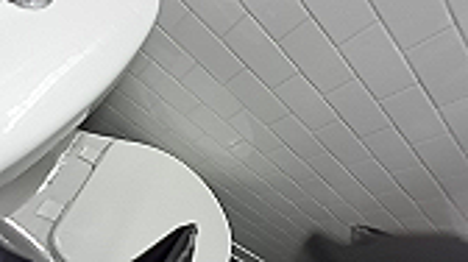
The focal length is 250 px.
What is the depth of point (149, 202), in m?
0.63
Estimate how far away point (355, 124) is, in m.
0.56
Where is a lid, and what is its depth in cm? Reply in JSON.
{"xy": [143, 196], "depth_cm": 62.9}
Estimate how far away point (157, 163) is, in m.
0.68
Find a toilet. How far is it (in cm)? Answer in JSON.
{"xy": [98, 193], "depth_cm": 57.7}
